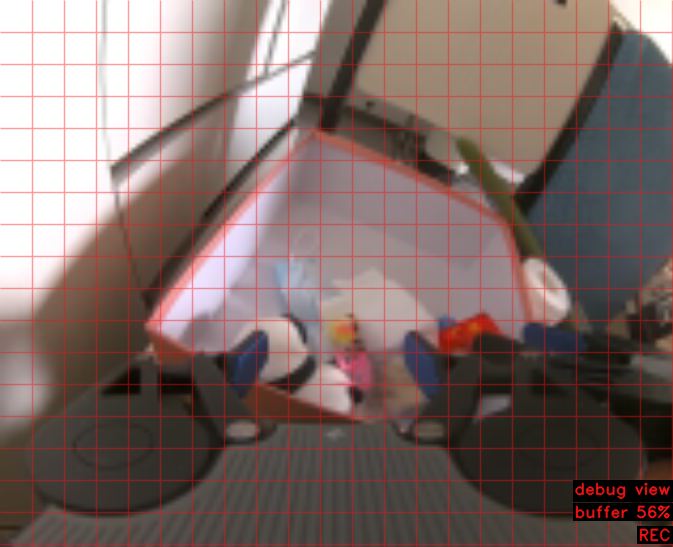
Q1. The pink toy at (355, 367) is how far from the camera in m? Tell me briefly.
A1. Depth: 0.279 metres.

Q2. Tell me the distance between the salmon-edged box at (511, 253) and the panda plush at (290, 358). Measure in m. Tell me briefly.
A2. Looks like 0.307 metres.

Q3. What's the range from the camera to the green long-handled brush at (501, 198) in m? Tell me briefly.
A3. 0.401 metres.

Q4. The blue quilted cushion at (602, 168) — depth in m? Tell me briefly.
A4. About 0.332 metres.

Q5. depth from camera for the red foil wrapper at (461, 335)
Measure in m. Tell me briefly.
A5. Roughly 0.304 metres from the viewpoint.

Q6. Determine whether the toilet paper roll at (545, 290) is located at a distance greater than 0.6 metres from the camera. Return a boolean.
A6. False

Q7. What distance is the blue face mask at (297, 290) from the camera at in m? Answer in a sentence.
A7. The camera is 0.321 metres from the blue face mask at (297, 290).

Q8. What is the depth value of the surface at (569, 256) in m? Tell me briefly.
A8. About 0.434 metres.

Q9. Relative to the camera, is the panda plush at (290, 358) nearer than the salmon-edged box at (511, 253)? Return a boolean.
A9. True

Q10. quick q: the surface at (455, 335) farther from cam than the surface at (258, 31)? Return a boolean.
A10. False

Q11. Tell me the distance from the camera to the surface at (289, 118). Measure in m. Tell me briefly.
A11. Looks like 0.804 metres.

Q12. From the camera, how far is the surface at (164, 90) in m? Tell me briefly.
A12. Somewhere near 0.254 metres.

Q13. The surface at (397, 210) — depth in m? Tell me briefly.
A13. Approximately 0.435 metres.

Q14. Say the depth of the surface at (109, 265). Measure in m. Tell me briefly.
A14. It's 0.277 metres away.

